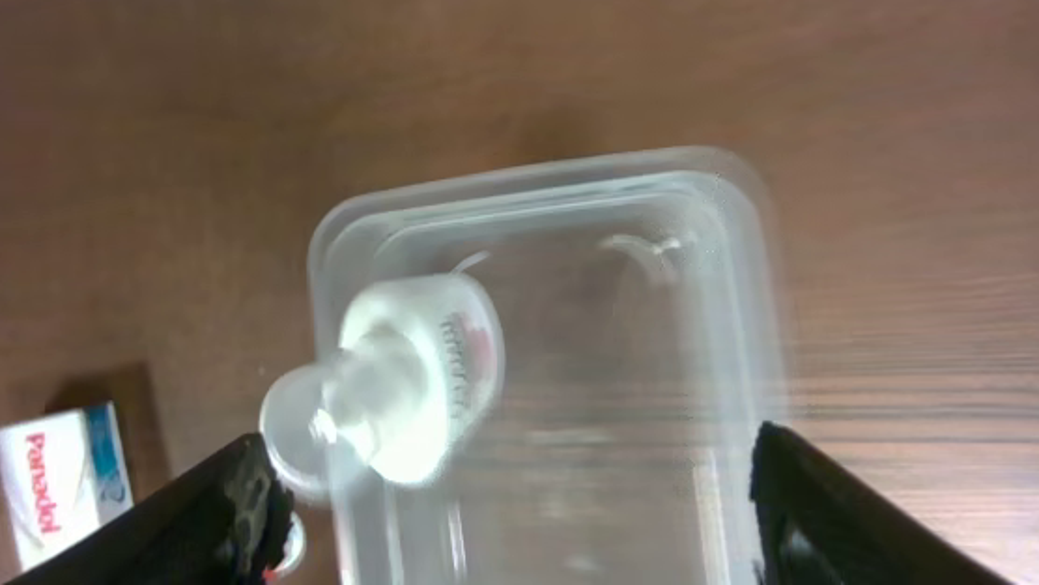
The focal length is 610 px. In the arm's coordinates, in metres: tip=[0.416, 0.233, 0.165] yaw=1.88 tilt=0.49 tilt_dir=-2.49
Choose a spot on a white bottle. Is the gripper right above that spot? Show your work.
White bottle: pixel (378, 408)
Going straight down, the gripper lands at: (560, 337)
Gap right in the image: about -0.038 m
Gap up in the image: about -0.005 m
Image right, in the arm's axes = (cos(yaw), sin(yaw)) = (cos(1.88), sin(1.88)) = (-0.304, 0.953)
Image up, in the arm's axes = (-sin(yaw), cos(yaw)) = (-0.953, -0.304)
Move = gap right * image right + gap up * image up = -0.038 * (-0.304, 0.953) + (-0.005) * (-0.953, -0.304) = (0.016, -0.035) m
New position = tip + move = (0.416, 0.233) + (0.016, -0.035) = (0.432, 0.198) m
Length of the move = sqrt(0.016^2 + (-0.035)^2) = 0.038 m
Lined up (within 0.02 m)? 0.038 >= 0.02, so no
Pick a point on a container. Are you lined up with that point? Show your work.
Container: pixel (587, 492)
Going straight down, the gripper lands at: (560, 337)
Gap right in the image: about 0.013 m
Gap up in the image: about -0.069 m
Image right, in the arm's axes = (cos(yaw), sin(yaw)) = (cos(1.88), sin(1.88)) = (-0.304, 0.953)
Image up, in the arm's axes = (-sin(yaw), cos(yaw)) = (-0.953, -0.304)
Move = gap right * image right + gap up * image up = 0.013 * (-0.304, 0.953) + (-0.069) * (-0.953, -0.304) = (0.062, 0.033) m
New position = tip + move = (0.416, 0.233) + (0.062, 0.033) = (0.478, 0.266) m
Length of the move = sqrt(0.062^2 + 0.033^2) = 0.070 m
Lined up (within 0.02 m)? 0.070 >= 0.02, so no
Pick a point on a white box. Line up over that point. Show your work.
White box: pixel (58, 453)
Going straight down, the gripper lands at: (560, 337)
Gap right in the image: about -0.240 m
Gap up in the image: about -0.060 m
Image right, in the arm's axes = (cos(yaw), sin(yaw)) = (cos(1.88), sin(1.88)) = (-0.304, 0.953)
Image up, in the arm's axes = (-sin(yaw), cos(yaw)) = (-0.953, -0.304)
Move = gap right * image right + gap up * image up = -0.240 * (-0.304, 0.953) + (-0.060) * (-0.953, -0.304) = (0.130, -0.210) m
New position = tip + move = (0.416, 0.233) + (0.130, -0.210) = (0.546, 0.023) m
Length of the move = sqrt(0.130^2 + (-0.210)^2) = 0.247 m
Lined up before moving (within 0.02 m)? 0.247 >= 0.02, so no
